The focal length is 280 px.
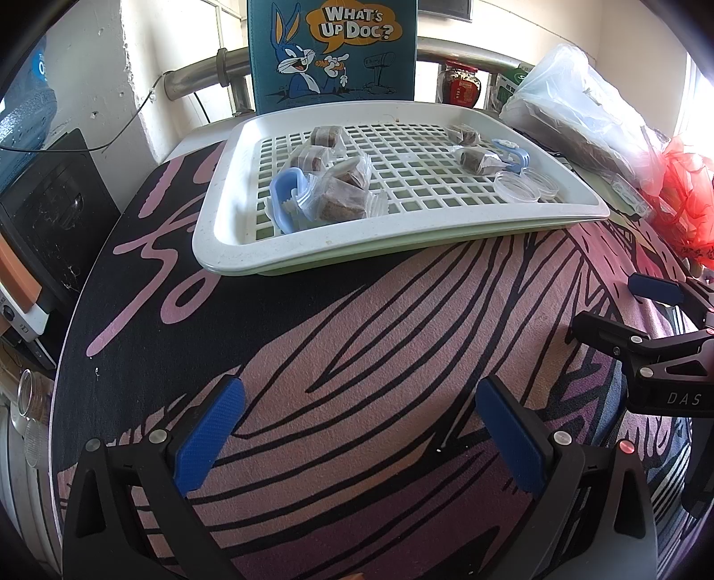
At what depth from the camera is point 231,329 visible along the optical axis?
0.426 ft

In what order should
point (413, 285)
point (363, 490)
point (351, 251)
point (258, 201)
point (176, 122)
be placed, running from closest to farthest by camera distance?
point (363, 490), point (351, 251), point (413, 285), point (258, 201), point (176, 122)

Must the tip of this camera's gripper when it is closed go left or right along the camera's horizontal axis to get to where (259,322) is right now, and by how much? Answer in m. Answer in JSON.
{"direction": "left", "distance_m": 0.050}

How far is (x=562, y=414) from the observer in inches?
3.92

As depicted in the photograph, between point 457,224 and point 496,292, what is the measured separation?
0.051 metres

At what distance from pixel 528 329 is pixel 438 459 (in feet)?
0.278

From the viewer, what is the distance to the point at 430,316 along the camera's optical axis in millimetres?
135

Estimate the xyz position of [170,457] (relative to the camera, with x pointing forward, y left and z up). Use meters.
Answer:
(0.053, 0.052, -0.044)

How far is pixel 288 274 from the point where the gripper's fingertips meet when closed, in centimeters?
6.6

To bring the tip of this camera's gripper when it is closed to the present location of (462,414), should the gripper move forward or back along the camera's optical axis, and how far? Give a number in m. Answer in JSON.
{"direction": "back", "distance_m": 0.025}

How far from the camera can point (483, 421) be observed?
0.097 m

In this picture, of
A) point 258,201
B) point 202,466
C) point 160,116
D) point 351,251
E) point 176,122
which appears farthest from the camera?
point 176,122

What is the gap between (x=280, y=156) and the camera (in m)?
0.224

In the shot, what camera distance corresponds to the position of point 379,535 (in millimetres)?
76

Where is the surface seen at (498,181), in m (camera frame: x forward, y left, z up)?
(0.190, -0.115, 0.097)

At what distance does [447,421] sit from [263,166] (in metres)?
0.236

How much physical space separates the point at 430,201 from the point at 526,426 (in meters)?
0.152

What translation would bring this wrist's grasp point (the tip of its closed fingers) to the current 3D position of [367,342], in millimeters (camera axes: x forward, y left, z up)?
(-4, -4, 15)

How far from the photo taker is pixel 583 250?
0.172m

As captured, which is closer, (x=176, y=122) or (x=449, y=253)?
(x=449, y=253)

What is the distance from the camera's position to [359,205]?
141 mm

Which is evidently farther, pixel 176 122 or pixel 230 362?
pixel 176 122

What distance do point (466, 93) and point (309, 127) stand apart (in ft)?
1.152

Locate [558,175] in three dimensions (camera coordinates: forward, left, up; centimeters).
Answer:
(20.0, -20.0, 12.4)

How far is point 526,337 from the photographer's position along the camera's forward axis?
0.127 m

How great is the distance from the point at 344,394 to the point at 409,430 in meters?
0.032
